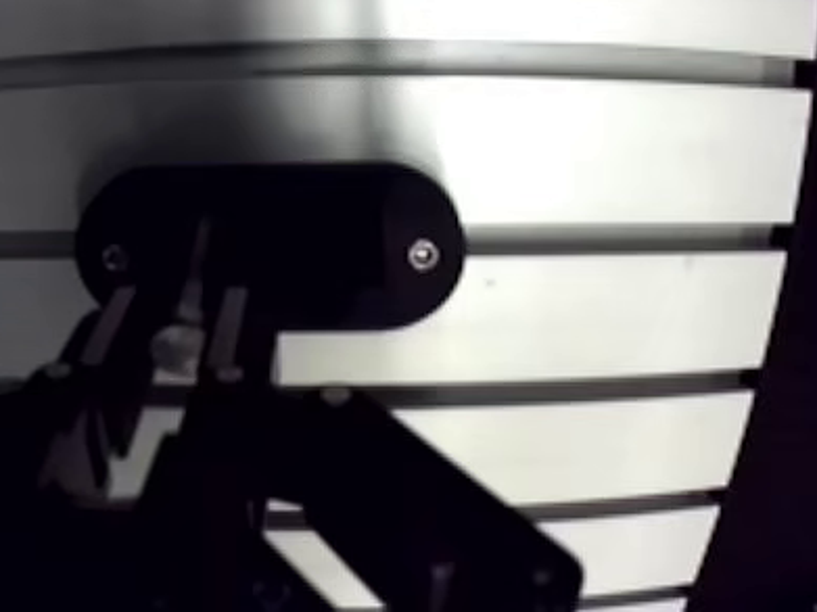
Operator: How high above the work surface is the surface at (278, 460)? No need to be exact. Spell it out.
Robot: Ninety-five millimetres
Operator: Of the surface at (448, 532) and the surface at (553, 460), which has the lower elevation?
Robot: The surface at (553, 460)
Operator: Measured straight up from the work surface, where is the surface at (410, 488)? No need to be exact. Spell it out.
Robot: One hundred fifteen millimetres
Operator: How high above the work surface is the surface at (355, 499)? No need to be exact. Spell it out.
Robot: One hundred five millimetres
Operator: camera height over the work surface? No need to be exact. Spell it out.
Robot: Two hundred three millimetres
